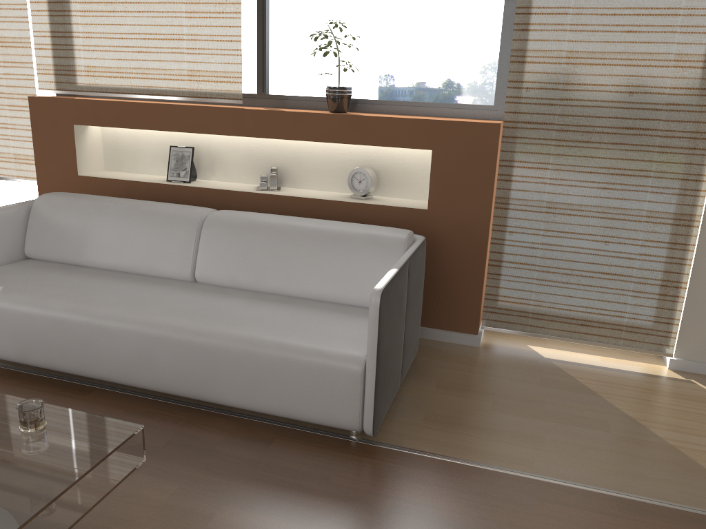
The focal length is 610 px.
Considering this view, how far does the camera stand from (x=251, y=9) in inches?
142

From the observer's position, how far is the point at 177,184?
145 inches

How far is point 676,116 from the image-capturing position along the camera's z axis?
2876 millimetres

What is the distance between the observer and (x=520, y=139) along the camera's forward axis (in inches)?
122

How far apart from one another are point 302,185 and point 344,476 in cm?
197

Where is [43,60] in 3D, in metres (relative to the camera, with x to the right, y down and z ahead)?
(-1.94, -1.27, 3.82)

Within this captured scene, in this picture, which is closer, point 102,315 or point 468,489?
point 468,489

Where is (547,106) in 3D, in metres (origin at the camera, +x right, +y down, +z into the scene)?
(0.96, -0.78, 3.03)

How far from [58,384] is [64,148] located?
5.72 ft

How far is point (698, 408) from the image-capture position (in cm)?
280

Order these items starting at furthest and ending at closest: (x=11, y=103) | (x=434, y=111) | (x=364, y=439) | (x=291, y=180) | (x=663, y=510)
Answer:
(x=11, y=103)
(x=291, y=180)
(x=434, y=111)
(x=364, y=439)
(x=663, y=510)

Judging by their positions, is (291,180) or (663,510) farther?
(291,180)

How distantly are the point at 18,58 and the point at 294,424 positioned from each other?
3.04 metres

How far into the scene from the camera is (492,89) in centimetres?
334

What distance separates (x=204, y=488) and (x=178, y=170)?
220 cm

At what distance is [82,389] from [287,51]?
7.18ft

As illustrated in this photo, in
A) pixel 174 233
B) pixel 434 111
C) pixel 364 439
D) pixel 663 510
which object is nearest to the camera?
pixel 663 510

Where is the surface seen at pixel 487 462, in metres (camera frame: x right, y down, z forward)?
(0.51, 0.75, 2.32)

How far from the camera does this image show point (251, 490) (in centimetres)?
211

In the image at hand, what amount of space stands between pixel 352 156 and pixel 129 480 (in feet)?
7.01

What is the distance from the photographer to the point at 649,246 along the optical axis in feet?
10.0

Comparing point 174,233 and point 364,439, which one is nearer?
point 364,439

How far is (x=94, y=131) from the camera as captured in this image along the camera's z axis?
3965mm
